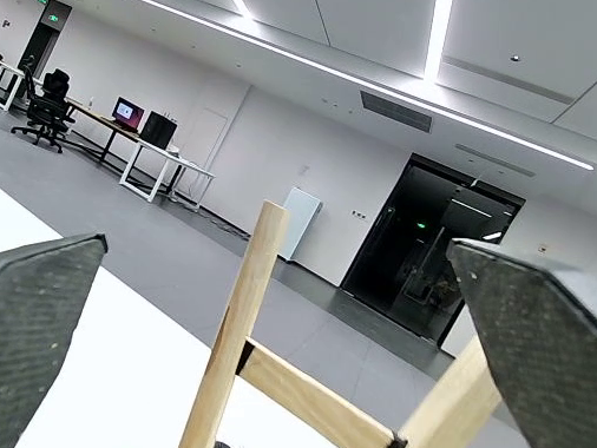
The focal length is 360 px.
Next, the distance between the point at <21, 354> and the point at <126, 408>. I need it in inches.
12.2 inches.
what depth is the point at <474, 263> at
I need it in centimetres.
8.7 centimetres.
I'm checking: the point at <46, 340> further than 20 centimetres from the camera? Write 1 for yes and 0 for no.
0
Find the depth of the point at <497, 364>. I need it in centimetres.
7.9 centimetres.
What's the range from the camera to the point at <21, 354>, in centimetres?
6.3 centimetres.
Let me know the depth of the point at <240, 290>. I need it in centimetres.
23.1 centimetres.
